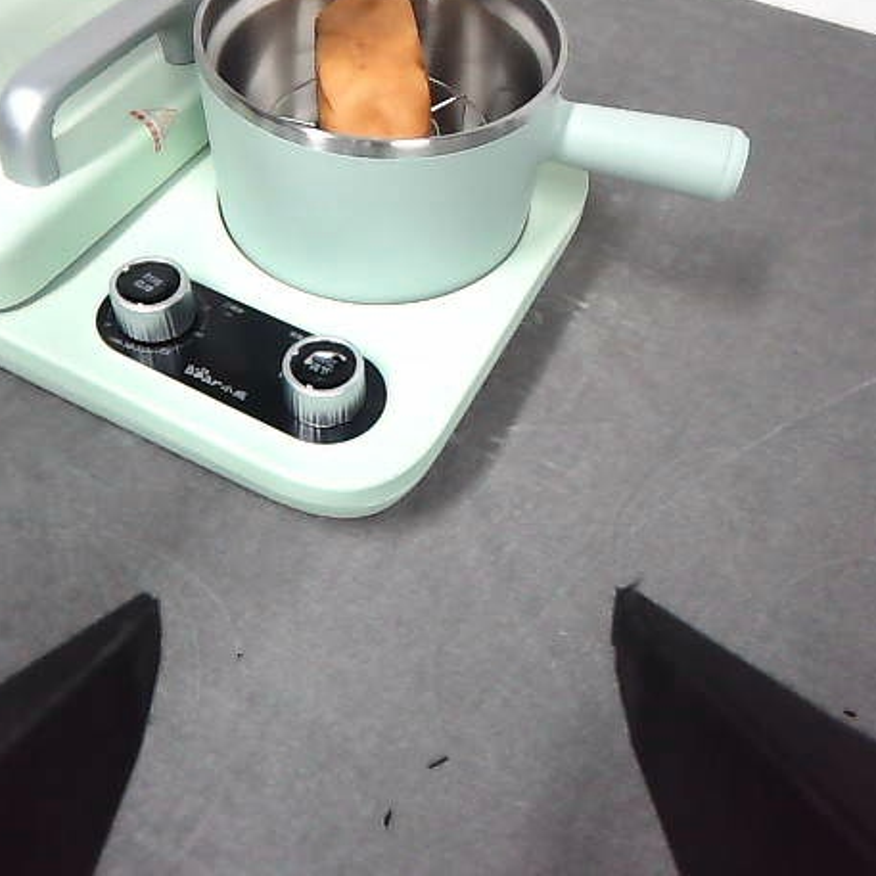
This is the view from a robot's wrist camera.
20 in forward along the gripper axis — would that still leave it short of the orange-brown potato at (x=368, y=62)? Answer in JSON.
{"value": false}

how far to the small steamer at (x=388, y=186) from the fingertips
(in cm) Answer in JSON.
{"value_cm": 24.2}

